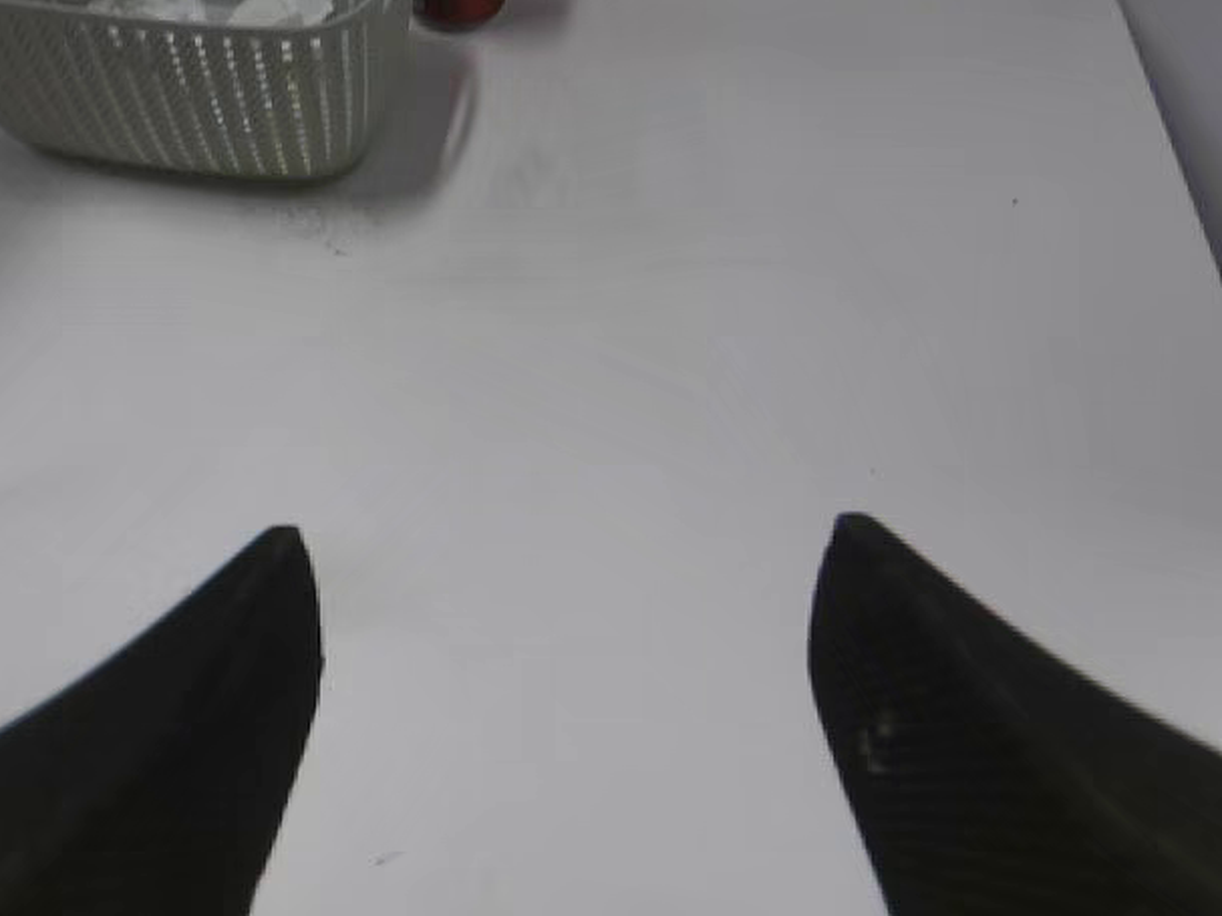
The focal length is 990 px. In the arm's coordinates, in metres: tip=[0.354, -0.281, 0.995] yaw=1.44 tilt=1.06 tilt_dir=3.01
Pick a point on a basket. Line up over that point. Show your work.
Basket: at (200, 99)
Where the gripper would land: (560, 907)
Error right in the picture ≈ -0.144 m
Error up in the picture ≈ 0.283 m
Picture right, in the arm's axes = (cos(yaw), sin(yaw)) = (cos(1.44), sin(1.44)) = (0.130, 0.991)
Picture up, in the arm's axes = (-sin(yaw), cos(yaw)) = (-0.991, 0.130)
Move = error right × picture right + error up × picture up = -0.144 × (0.130, 0.991) + 0.283 × (-0.991, 0.130) = (-0.299, -0.106) m
New position = tip + move = (0.354, -0.281) + (-0.299, -0.106) = (0.055, -0.387) m
Length of the move = √((-0.299)² + (-0.106)²) = 0.317 m
Lined up already (within 0.02 m)? 0.317 ≥ 0.02, so no
